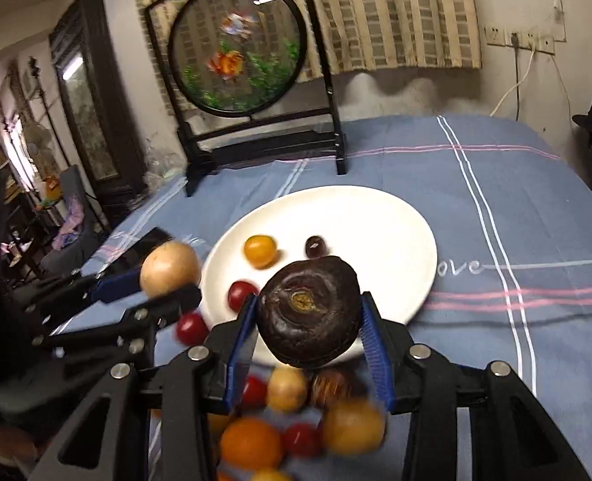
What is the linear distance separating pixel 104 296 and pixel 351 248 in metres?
0.257

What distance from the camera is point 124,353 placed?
87 millimetres

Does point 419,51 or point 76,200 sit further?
point 76,200

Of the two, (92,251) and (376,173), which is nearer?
(376,173)

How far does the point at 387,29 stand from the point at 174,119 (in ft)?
3.838

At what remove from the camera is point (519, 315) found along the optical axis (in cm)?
18.3

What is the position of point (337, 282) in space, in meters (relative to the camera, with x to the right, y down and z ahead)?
(0.016, 0.016, 0.107)

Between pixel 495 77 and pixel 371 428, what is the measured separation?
46.95 inches

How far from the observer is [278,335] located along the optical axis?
9.9 cm

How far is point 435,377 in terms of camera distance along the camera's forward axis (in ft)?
0.201

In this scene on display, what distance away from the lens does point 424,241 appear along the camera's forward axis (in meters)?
0.263

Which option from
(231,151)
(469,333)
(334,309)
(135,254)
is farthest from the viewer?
(231,151)

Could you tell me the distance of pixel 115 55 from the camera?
1106 mm

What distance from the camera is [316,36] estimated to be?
0.388 metres

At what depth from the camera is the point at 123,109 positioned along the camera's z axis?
1.256 metres

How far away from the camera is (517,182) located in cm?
30.6

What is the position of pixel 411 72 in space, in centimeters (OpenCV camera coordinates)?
(44.2, -64.9, 86.8)

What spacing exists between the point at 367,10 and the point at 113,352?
3.559 ft

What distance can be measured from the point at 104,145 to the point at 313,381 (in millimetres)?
1772

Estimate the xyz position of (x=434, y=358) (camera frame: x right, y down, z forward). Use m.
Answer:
(0.040, 0.035, 0.069)

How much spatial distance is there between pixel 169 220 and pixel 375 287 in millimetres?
413

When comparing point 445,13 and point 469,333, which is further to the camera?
point 445,13

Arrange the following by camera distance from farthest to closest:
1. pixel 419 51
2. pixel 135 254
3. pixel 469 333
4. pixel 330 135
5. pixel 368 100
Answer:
pixel 368 100, pixel 419 51, pixel 330 135, pixel 135 254, pixel 469 333
